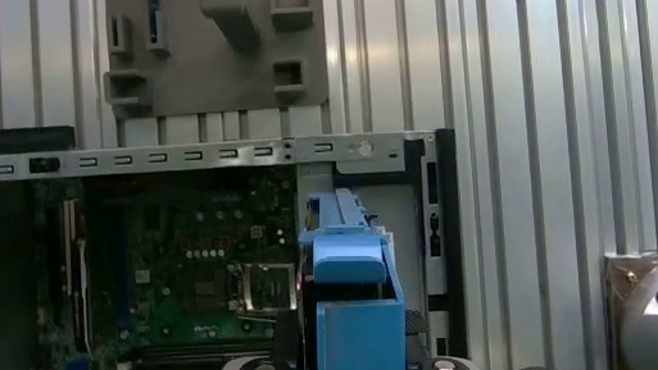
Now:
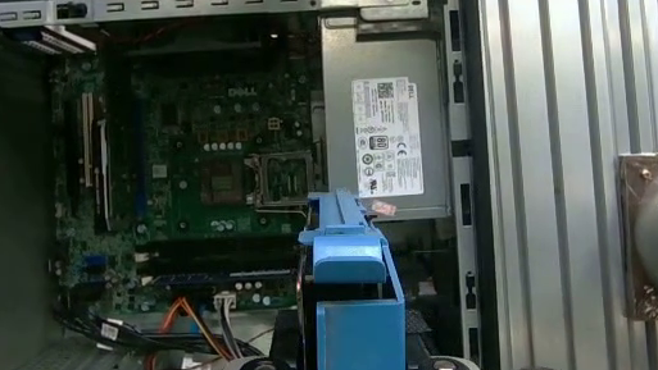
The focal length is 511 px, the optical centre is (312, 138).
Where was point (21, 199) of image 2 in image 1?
[0, 320]
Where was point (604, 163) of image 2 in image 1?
[590, 263]
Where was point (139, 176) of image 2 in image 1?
[121, 285]
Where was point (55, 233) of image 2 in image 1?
[38, 339]
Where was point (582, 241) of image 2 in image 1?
[567, 342]
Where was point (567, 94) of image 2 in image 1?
[553, 193]
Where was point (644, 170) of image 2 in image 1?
[630, 273]
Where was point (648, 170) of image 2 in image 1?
[633, 273]
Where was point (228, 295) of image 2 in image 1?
out of view
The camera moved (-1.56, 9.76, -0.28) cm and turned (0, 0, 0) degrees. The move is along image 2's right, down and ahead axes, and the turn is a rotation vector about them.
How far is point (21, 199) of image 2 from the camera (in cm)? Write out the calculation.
In image 1: (0, 320)
Lens distortion: small
With the camera's turn undone = (0, 320) rotated by (0, 0, 0) degrees = (0, 320)
Shift in y = 320 − 199 = 121 px
Pixels from centre = 320 − 138 = 182 px
Depth = (focal length × move down − pixels from centre × move ahead) / shift = (511 × 9.76 − 182 × (-0.28)) / 121 = (4987.36 − (-50.96)) / 121 = 5038.32 / 121 = 41.6 cm
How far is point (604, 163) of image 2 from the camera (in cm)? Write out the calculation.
In image 1: (590, 263)
Lens distortion: small
With the camera's turn undone = (590, 263) rotated by (0, 0, 0) degrees = (590, 263)
Shift in y = 263 − 163 = 100 px
Pixels from centre = 263 − 138 = 125 px
Depth = (focal length × move down − pixels from centre × move ahead) / shift = (511 × 9.76 − 125 × (-0.28)) / 100 = (4987.36 − (-35)) / 100 = 5022.36 / 100 = 50.2 cm
